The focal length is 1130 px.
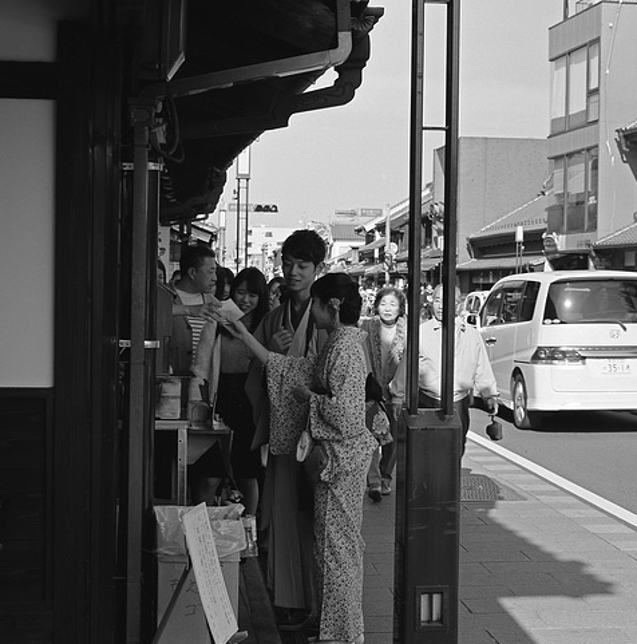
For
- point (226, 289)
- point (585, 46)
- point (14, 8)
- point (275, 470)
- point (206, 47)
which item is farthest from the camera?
point (585, 46)

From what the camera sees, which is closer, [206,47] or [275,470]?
[275,470]

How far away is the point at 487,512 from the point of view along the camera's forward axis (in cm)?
912

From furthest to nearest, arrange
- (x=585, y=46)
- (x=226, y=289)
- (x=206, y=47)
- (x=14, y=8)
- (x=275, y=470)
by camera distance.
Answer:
(x=585, y=46)
(x=226, y=289)
(x=206, y=47)
(x=275, y=470)
(x=14, y=8)

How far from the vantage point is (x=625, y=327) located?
1383 cm

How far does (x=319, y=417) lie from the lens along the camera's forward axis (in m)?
5.36

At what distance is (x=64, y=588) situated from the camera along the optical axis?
438cm

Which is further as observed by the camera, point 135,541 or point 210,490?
point 210,490

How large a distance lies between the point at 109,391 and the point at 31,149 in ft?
3.28

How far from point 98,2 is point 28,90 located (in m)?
0.54

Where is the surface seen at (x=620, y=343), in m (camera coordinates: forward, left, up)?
(13.83, -3.68, -0.26)

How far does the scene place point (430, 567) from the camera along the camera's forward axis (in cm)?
443

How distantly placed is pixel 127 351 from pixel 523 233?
42558 millimetres

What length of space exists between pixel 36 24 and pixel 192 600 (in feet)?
8.22

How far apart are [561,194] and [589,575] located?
37049 millimetres

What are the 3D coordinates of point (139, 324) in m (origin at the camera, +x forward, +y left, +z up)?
(4.78, 0.76, -0.01)

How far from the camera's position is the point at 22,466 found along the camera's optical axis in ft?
14.3

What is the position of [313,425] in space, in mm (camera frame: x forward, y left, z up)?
(5358, 23, -489)

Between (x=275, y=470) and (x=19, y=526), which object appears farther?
(x=275, y=470)

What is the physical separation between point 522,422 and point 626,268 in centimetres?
2404

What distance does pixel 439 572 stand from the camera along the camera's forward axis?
14.5 ft

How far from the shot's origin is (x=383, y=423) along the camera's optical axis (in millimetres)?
6886

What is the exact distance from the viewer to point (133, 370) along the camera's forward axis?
475 cm
